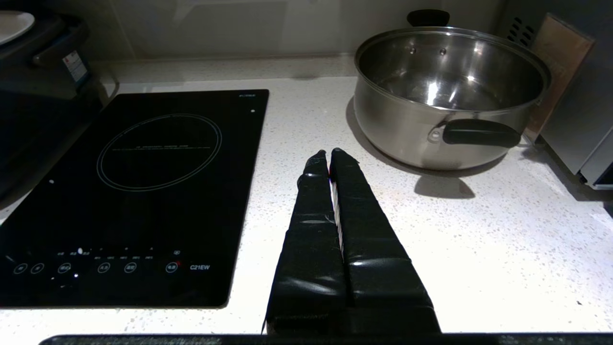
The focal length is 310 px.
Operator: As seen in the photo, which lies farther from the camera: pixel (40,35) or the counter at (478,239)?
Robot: pixel (40,35)
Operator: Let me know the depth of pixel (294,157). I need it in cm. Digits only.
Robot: 44.7
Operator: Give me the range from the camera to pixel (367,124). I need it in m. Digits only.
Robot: 0.421
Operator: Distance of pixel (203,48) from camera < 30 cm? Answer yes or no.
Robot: No
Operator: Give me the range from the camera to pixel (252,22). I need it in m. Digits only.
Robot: 0.565
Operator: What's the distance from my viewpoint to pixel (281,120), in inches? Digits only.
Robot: 20.4
